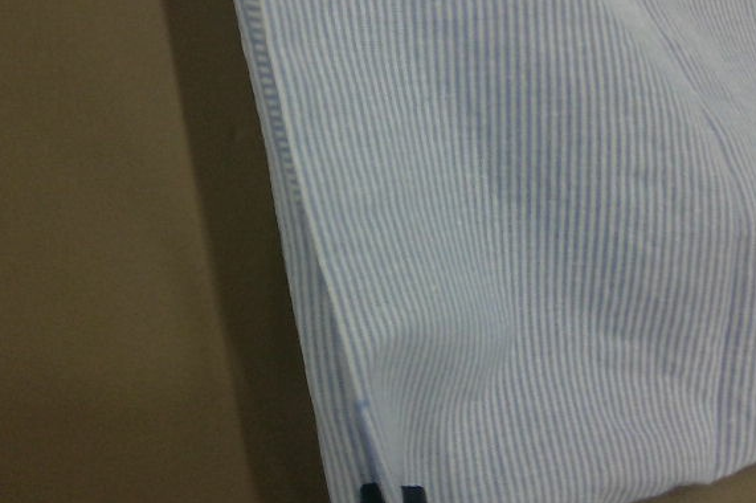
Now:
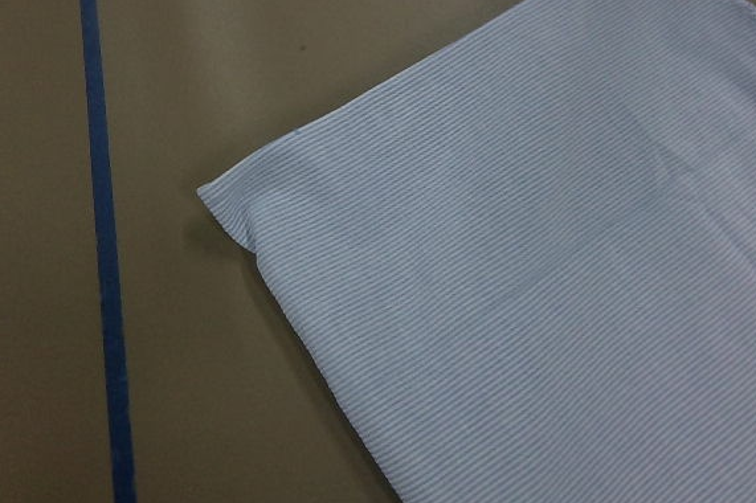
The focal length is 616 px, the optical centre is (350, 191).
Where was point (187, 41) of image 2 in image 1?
out of view
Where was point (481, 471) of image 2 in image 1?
out of view
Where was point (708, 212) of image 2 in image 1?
out of view
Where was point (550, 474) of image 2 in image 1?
out of view
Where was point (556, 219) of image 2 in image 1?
out of view
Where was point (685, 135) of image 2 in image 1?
out of view
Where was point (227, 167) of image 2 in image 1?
out of view
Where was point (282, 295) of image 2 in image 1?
out of view
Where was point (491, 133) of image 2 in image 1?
out of view
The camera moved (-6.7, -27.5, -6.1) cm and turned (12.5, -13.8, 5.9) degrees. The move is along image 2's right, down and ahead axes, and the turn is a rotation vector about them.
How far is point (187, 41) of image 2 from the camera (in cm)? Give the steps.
Match in image 1: out of view, so can't triangulate
Estimated depth ≈ 35.8 cm
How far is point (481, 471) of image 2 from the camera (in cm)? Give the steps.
Match in image 1: out of view, so can't triangulate
Estimated depth ≈ 28.6 cm
